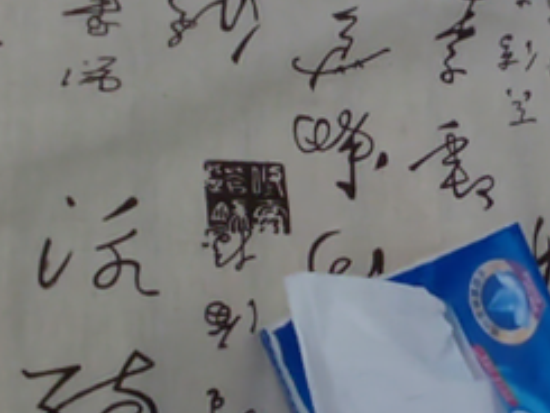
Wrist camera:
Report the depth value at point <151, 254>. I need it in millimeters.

It's 353 mm away.

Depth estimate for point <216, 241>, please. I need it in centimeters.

The camera is 36.2 cm from point <216, 241>.

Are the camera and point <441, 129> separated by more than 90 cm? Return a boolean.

False

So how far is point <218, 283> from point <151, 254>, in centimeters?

I get 2.5 cm.

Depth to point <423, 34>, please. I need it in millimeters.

415 mm, roughly.

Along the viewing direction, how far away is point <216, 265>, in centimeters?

Estimated at 36.0 cm.

